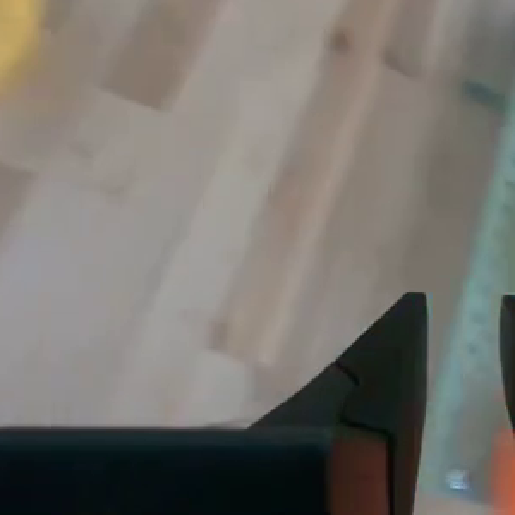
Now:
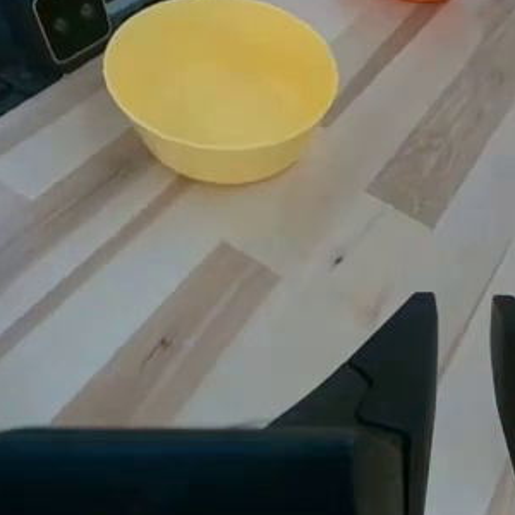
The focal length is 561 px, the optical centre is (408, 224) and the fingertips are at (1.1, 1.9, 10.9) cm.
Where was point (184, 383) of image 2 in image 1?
out of view
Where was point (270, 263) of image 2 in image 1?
[22, 165]
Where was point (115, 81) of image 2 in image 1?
out of view
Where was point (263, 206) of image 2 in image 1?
[4, 116]
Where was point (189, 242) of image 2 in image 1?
out of view
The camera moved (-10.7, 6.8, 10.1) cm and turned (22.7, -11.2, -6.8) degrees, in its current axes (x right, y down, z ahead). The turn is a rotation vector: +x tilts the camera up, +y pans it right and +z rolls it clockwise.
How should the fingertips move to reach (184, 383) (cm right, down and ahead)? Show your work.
Match in image 1: out of view, so can't triangulate
Estimated depth ≈ 24.9 cm
Right of the camera = (x − centre x) × depth ÷ focal length = (184 − 408) × 24.9 ÷ 561 = -9.9 cm
Down from the camera = (y − centre y) × depth ÷ focal length = (383 − 224) × 24.9 ÷ 561 = 7.1 cm
From the fingertips = (right, down, depth) − fingertips = (-9.9, 7.1, 24.9) − (1.1, 1.9, 10.9) = (-11.0, 5.2, 14.0) cm
Would closing now pinch that exact spot? no
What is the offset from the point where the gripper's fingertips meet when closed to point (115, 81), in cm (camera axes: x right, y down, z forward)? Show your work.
Match in image 1: out of view, so can't triangulate
Estimated depth ≈ 28.4 cm
Right of the camera = (x − centre x) × depth ÷ focal length = (115 − 408) × 28.4 ÷ 561 = -14.8 cm
Down from the camera = (y − centre y) × depth ÷ focal length = (81 − 224) × 28.4 ÷ 561 = -7.2 cm
From the fingertips = (right, down, depth) − fingertips = (-14.8, -7.2, 28.4) − (1.1, 1.9, 10.9) = (-15.9, -9.1, 17.5) cm
Would closing now pinch that exact spot? no
